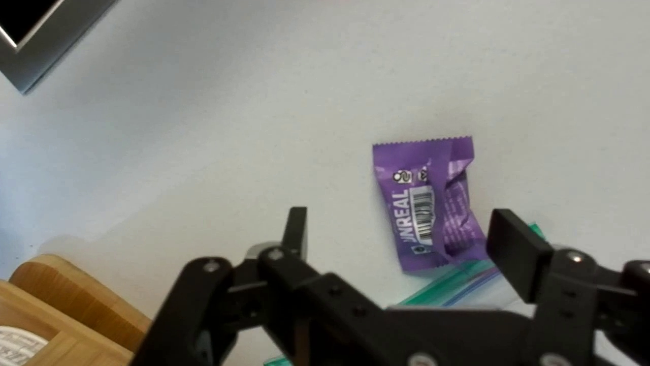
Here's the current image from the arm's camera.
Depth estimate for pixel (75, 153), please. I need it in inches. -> 8.6 in.
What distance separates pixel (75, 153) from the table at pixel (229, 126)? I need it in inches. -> 3.8 in.
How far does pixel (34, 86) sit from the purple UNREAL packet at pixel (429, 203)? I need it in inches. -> 8.8 in.
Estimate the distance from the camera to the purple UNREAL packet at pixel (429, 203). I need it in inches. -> 7.2 in.
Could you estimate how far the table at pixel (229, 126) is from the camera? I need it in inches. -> 7.8 in.
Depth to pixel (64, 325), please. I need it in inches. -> 8.8 in.
